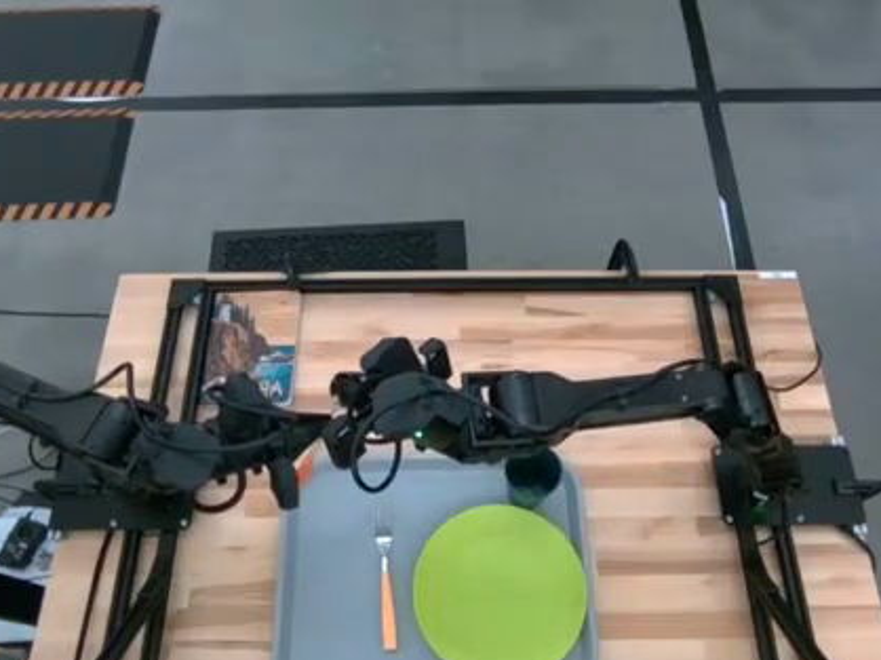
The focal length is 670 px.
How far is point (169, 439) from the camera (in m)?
0.641
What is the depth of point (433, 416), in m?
0.595
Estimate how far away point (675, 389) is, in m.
0.645
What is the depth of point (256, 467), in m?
0.762
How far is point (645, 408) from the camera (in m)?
0.638
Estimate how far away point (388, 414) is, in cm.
60.8
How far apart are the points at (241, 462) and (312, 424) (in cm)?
9.4
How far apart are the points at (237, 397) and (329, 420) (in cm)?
10.7
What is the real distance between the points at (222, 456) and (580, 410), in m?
0.384
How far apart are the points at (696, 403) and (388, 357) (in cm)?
30.2
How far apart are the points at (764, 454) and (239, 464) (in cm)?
62.0
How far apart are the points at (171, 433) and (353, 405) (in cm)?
18.4
